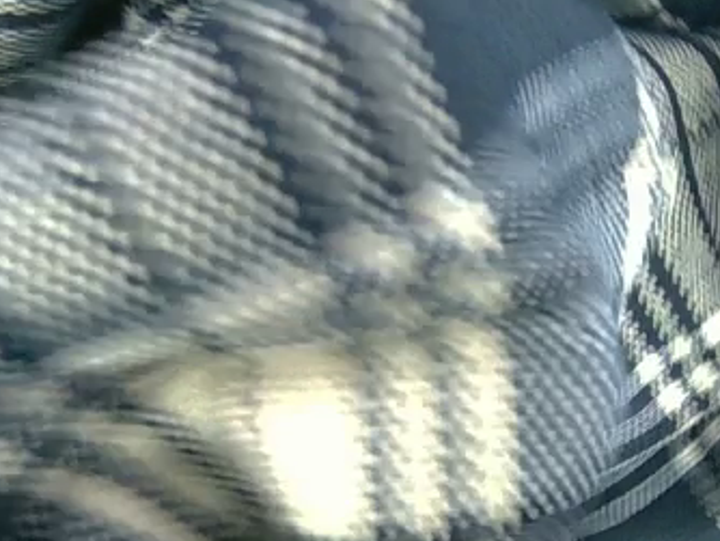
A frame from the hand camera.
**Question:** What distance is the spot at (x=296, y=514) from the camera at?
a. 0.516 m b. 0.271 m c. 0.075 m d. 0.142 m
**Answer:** c

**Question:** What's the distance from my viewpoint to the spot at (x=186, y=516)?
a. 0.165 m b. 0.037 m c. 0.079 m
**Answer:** c

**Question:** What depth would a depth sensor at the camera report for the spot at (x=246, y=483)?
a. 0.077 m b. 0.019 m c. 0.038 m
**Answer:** a

